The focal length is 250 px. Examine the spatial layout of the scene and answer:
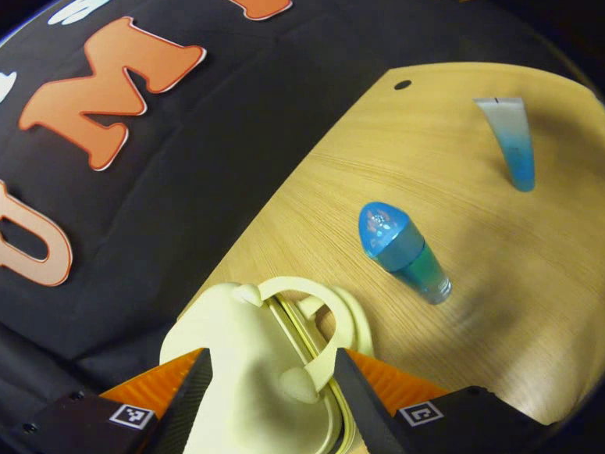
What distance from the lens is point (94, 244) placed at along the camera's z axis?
47.7cm

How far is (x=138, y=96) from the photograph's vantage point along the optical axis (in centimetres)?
39.6

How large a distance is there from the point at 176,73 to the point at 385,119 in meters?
0.482

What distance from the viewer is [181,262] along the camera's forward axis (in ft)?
2.048

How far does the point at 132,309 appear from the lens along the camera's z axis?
0.596m

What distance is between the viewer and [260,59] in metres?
0.438

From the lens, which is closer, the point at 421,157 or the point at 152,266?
the point at 421,157

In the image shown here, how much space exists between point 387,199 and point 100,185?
1.993 feet

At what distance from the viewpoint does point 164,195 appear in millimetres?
533

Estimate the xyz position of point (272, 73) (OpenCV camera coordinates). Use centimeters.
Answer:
(-5.4, -39.9, 46.9)

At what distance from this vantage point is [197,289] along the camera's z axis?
2.232 feet

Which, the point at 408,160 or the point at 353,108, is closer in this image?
the point at 408,160

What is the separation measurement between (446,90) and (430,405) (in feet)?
1.880

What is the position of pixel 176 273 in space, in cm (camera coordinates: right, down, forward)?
(-35.6, 14.5, 62.9)

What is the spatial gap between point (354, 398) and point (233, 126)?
599mm

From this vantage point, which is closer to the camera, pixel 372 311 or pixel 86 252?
pixel 372 311

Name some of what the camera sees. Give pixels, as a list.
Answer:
- small cream suitcase (248, 398)
- wooden table (536, 289)
- blue-and-clear tube (510, 144)
- blue bottle (400, 253)

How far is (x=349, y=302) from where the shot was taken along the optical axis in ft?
0.792
